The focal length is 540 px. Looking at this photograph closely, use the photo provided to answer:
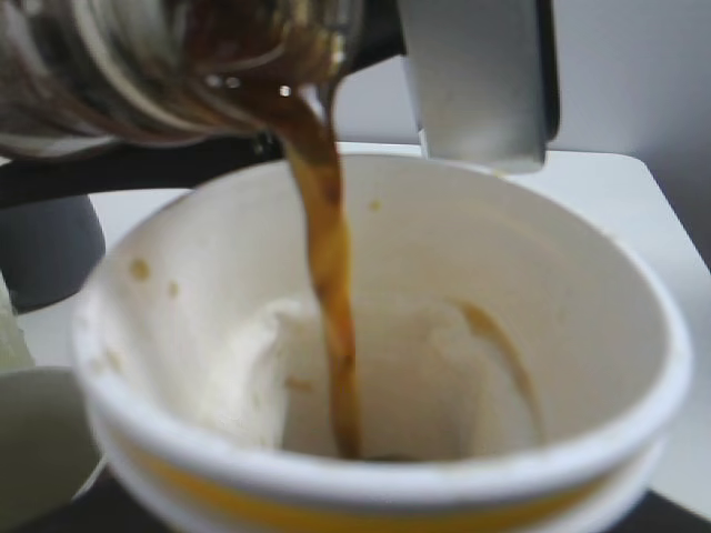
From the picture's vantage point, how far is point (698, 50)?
0.591m

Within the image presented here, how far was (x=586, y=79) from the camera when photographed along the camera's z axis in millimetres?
635

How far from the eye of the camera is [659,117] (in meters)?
0.636

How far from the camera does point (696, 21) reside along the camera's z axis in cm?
57.8

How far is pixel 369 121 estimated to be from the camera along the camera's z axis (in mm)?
686

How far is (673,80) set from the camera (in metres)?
0.611

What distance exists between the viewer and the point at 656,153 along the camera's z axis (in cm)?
65.8

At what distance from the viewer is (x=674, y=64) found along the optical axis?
60.3 centimetres
